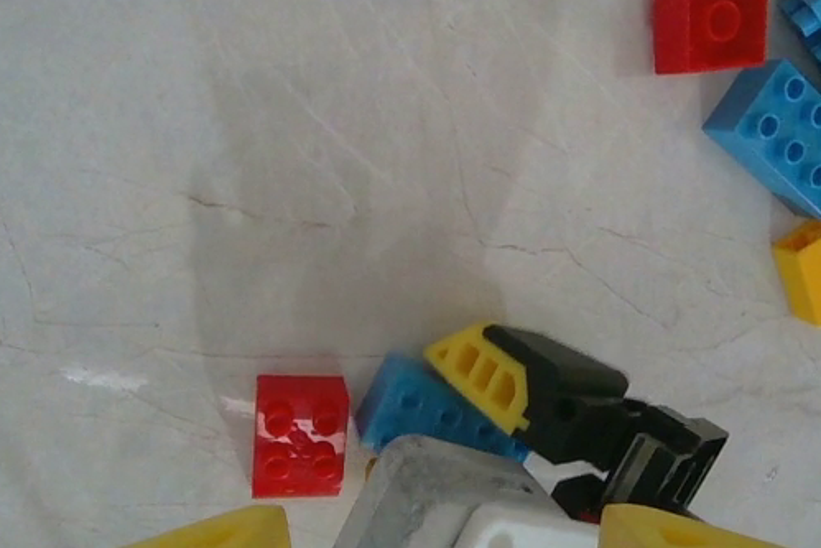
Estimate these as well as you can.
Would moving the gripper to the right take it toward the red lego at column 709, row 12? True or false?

true

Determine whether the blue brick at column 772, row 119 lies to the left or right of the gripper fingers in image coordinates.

right

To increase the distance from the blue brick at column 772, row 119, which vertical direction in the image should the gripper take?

down

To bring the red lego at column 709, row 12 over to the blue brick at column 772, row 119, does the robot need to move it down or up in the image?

down

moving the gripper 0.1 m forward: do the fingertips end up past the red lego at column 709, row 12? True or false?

false

